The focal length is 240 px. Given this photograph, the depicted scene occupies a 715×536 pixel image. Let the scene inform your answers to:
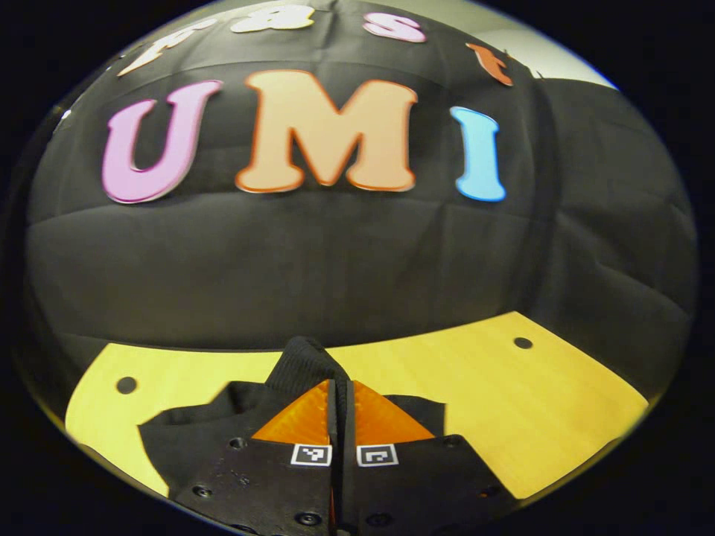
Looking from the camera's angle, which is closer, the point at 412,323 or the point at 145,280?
the point at 145,280

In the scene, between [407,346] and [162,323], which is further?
[407,346]

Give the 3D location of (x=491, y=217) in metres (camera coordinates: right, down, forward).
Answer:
(0.338, -0.146, 0.514)

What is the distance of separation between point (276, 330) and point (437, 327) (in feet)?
1.288

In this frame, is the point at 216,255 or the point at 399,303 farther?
the point at 399,303

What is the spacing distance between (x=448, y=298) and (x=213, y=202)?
54.5cm

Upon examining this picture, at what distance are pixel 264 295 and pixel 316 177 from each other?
249mm

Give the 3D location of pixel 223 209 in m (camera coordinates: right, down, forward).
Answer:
(-0.212, -0.107, 0.322)

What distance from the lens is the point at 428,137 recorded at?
0.404 meters

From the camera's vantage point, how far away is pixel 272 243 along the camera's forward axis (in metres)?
0.372

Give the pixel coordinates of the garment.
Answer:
[196,420]

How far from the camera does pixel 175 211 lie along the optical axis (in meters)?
0.293

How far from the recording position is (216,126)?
280 millimetres

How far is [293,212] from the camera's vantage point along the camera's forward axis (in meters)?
0.371

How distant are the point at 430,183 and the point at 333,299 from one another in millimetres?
327

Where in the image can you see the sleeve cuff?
(304, 361)

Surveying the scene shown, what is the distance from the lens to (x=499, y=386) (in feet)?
1.154

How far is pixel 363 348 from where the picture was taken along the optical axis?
47.0 centimetres

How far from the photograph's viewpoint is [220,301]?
1.170 ft

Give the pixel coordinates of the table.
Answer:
(538, 417)
